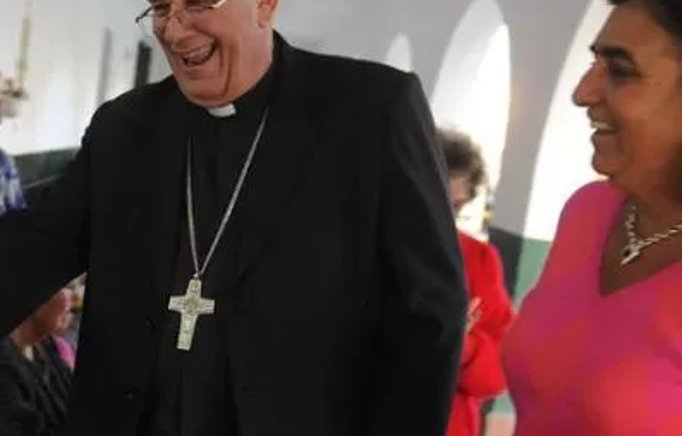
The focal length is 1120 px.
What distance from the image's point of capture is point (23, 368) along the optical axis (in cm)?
214

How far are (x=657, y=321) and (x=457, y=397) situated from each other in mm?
1251

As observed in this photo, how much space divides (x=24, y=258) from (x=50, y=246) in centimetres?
4

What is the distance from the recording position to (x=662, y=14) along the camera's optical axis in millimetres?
1307

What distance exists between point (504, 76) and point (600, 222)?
1033cm

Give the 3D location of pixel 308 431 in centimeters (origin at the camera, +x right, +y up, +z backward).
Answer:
(-4, -29, -153)

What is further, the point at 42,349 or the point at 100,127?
the point at 42,349

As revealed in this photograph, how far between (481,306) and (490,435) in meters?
3.71

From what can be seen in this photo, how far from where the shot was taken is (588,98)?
54.3 inches

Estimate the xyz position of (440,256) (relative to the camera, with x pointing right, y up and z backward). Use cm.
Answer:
(13, -5, -154)

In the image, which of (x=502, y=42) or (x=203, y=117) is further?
(x=502, y=42)

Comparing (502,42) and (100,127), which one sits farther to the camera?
(502,42)

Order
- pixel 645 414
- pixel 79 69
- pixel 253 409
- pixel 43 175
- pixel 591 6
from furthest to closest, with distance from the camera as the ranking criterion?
pixel 79 69
pixel 43 175
pixel 591 6
pixel 253 409
pixel 645 414

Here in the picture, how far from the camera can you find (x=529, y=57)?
643 centimetres

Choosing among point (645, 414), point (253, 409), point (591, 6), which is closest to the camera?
point (645, 414)

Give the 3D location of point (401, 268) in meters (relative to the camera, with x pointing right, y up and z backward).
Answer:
(0.08, -0.07, -1.53)

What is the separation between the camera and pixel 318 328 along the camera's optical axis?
1.54 m

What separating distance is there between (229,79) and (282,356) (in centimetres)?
39

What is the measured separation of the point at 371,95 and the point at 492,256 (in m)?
1.03

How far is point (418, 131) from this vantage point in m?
1.58

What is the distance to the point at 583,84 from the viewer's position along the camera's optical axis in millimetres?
1399

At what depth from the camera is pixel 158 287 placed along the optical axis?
156 cm

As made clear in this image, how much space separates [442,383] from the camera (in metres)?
1.52
